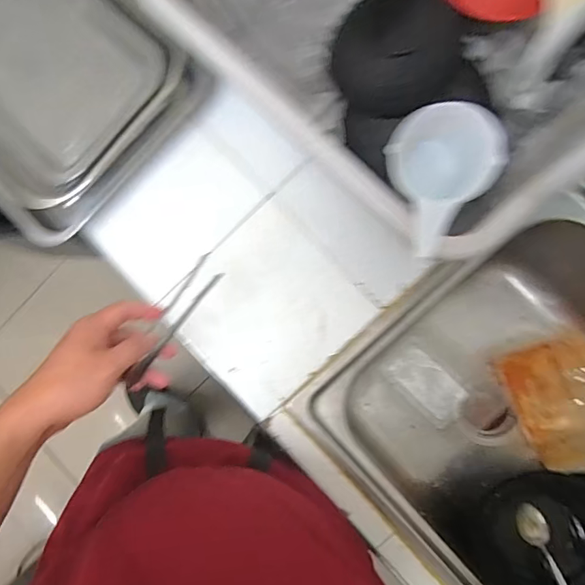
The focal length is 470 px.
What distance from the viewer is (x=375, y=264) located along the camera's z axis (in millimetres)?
573

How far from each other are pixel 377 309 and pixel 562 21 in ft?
0.951

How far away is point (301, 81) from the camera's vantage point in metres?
0.545

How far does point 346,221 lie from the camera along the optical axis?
57.9 cm

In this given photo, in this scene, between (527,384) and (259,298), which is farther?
(527,384)

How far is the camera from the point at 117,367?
14.41 inches

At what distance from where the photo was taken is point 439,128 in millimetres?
447

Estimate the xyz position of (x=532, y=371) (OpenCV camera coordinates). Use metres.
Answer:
(0.343, 0.123, 0.753)

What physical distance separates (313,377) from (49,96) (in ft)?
1.567

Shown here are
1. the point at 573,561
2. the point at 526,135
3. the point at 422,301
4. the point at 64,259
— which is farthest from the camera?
the point at 64,259

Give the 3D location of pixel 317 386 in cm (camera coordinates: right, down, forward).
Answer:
(2.7, 11.6, 56.6)

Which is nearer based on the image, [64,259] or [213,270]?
[213,270]

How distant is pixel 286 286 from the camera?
0.576m

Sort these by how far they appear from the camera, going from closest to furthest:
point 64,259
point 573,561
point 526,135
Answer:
point 526,135 < point 573,561 < point 64,259

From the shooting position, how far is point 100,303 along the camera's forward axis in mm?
1591

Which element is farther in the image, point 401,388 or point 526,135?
point 401,388

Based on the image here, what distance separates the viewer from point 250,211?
59.3cm

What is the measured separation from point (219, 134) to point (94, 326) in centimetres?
31.2

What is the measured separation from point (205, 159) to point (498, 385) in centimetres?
54.3

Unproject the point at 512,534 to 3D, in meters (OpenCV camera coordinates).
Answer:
(0.309, 0.353, 0.702)

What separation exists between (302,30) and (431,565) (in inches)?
24.54

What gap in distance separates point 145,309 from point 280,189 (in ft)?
0.818

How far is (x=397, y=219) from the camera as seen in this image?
464mm
